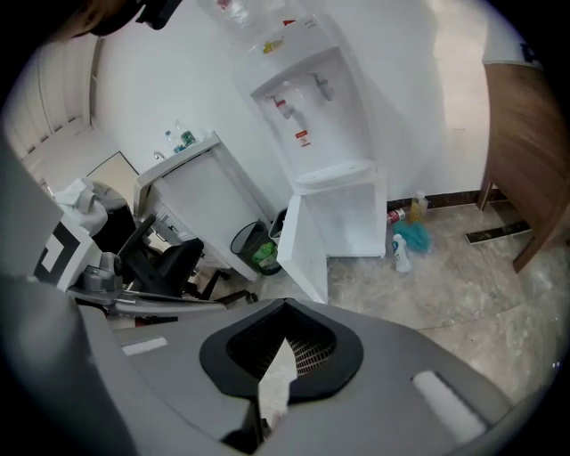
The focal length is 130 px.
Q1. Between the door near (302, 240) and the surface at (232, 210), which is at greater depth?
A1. The surface at (232, 210)

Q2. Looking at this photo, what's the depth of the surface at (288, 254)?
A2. 297 millimeters

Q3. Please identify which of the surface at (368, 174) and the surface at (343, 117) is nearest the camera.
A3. The surface at (343, 117)

